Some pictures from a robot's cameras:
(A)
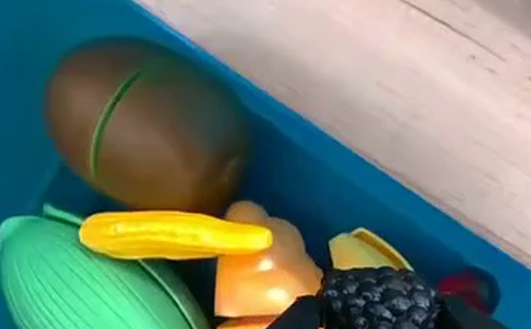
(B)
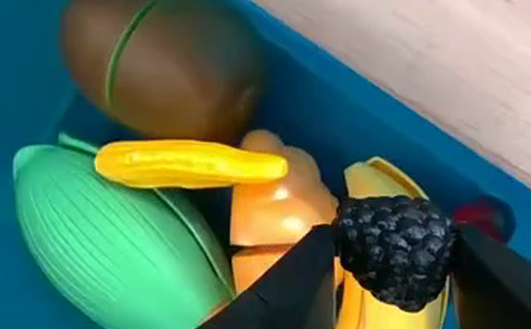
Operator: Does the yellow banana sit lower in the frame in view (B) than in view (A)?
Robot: No.
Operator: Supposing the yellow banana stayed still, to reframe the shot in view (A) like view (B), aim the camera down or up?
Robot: Down.
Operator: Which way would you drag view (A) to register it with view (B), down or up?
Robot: Up.
